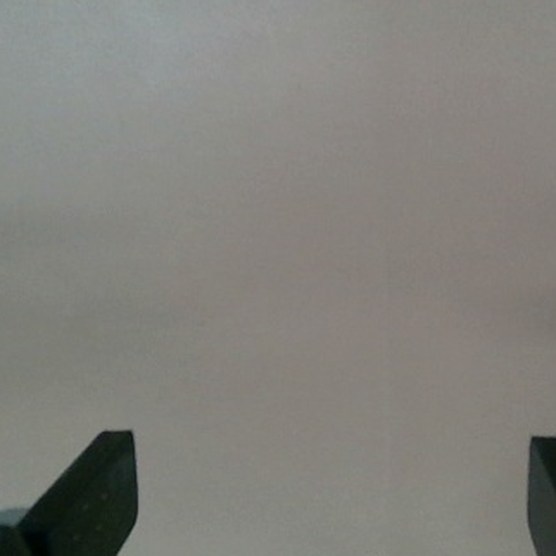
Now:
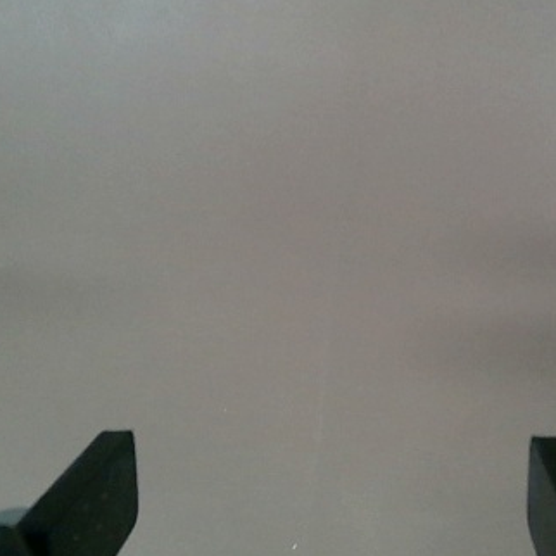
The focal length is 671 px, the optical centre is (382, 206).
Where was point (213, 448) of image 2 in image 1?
[287, 470]
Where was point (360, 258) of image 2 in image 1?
[407, 272]
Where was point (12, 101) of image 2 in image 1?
[62, 158]
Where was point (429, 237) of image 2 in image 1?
[474, 244]
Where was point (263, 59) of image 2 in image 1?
[288, 88]
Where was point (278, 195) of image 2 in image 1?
[320, 219]
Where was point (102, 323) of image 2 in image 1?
[169, 360]
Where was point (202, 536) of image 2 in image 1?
[288, 555]
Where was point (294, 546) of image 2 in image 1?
out of view
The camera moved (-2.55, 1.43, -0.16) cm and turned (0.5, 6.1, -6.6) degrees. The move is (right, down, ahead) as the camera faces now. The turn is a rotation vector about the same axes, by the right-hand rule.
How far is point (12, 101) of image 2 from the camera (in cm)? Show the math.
In image 1: (62, 158)
Lens distortion: small
Corrected for the turn = (62, 158) rotated by (-0.5, -6.1, 6.6) degrees = (-22, 118)
Shift in x = -22 - 12 = -34 px
Pixels from centre = -22 - 382 = -404 px
Depth = (focal length * move right - pixels from centre * move ahead) / shift = (671 * (-2.55) - (-404) * (-0.16)) / (-34) = (-1711.05 - 64.64) / (-34) = -1775.69 / (-34) = 52.2 cm
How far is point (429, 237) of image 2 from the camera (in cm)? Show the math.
In image 1: (474, 244)
Lens distortion: small
Corrected for the turn = (474, 244) rotated by (-0.5, -6.1, 6.6) degrees = (397, 256)
Shift in x = 397 - 429 = -32 px
Pixels from centre = 397 - 382 = 15 px
Depth = (focal length * move right - pixels from centre * move ahead) / shift = (671 * (-2.55) - 15 * (-0.16)) / (-32) = (-1711.05 - (-2.4)) / (-32) = -1708.65 / (-32) = 53.4 cm
